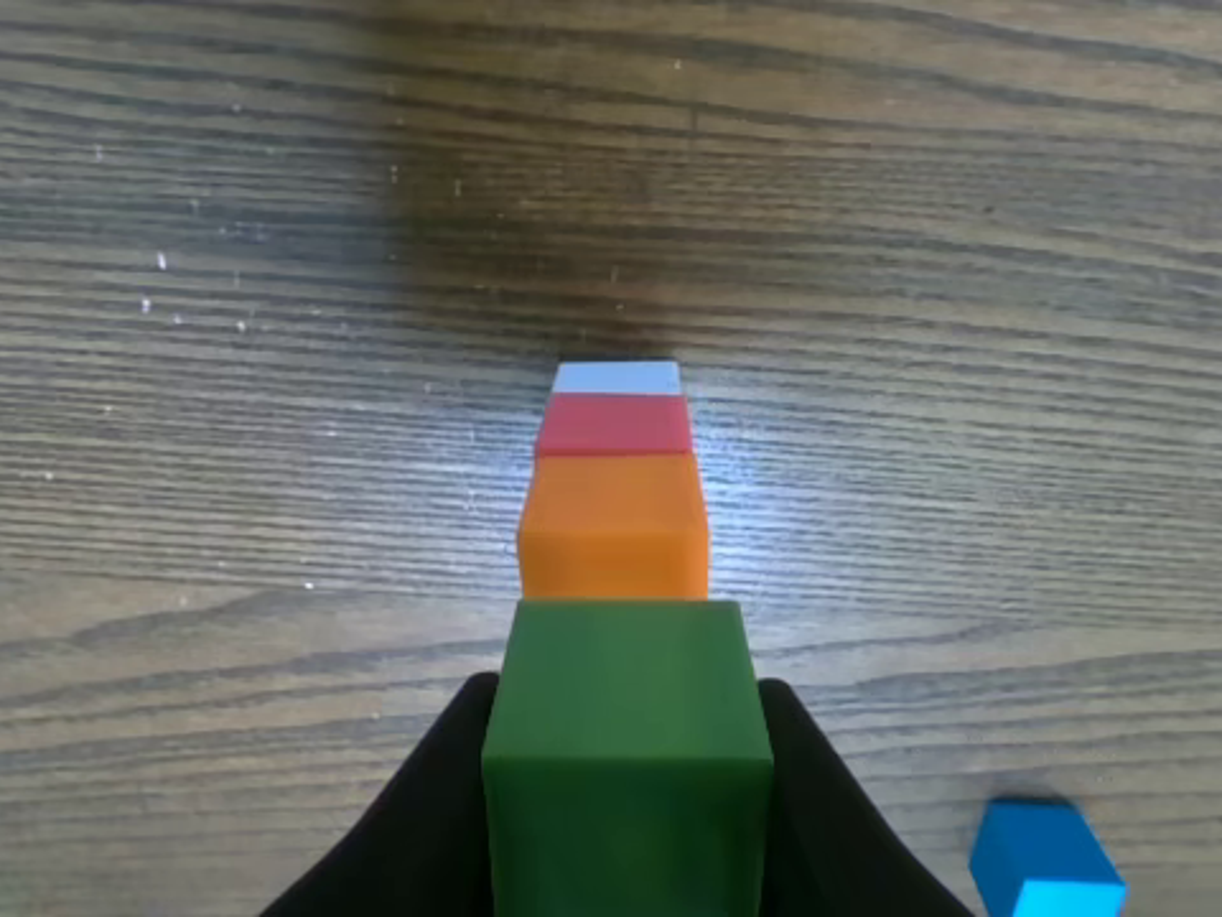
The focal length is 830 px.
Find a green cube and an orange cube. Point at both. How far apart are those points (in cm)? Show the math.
Green cube: at (630, 760), depth ≈ 7.3 cm
Orange cube: at (612, 526), depth ≈ 11.2 cm
Offset across the image ≈ 1.8 cm
Depth offset = 11.2 − 7.3 = 3.9 cm
Total distance = √(offset across the image² + depth offset²) = √(1.8² + 3.9²) = 4.3 cm
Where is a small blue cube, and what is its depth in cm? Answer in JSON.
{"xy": [1042, 867], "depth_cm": 21.0}
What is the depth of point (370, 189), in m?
0.169
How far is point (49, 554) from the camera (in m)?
0.204
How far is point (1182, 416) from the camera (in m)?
0.184
